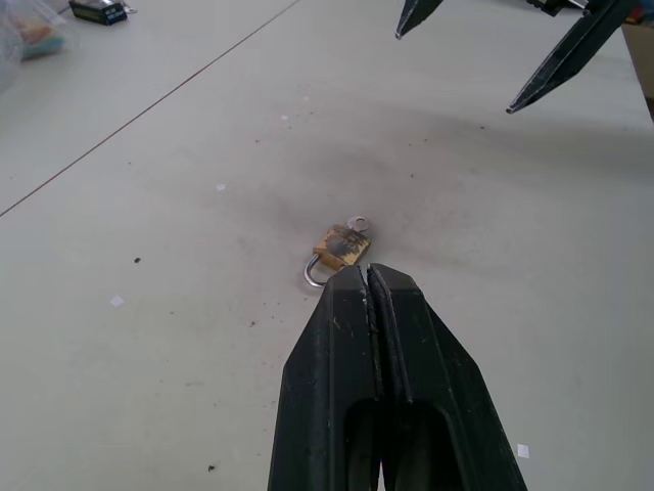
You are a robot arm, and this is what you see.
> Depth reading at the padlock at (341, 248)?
It's 214 mm away.
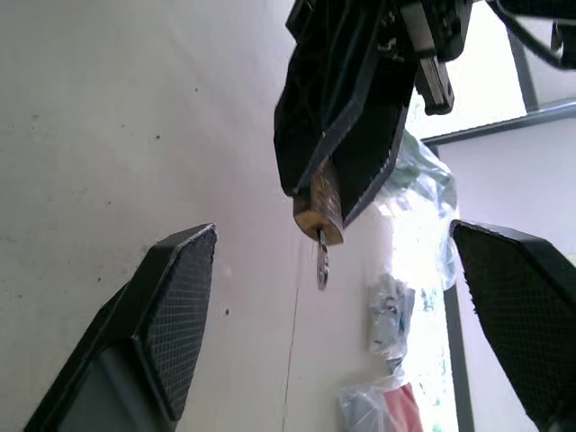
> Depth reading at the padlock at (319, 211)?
It's 105 mm away.
